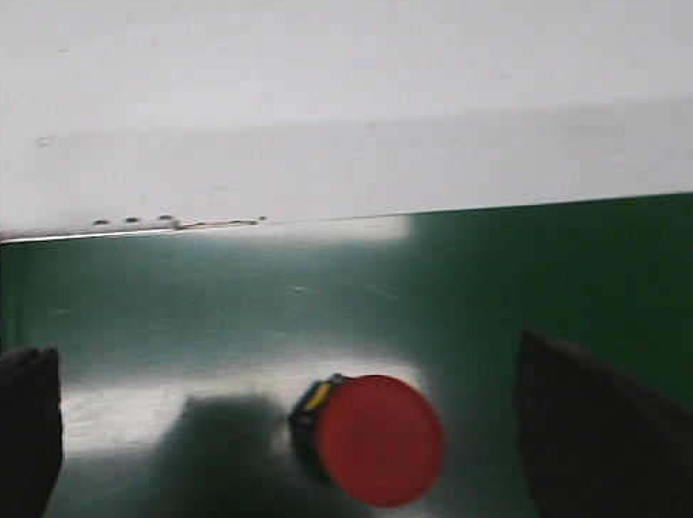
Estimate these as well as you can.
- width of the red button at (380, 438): 3.7 centimeters.
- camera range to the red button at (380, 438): 20.3 centimeters.
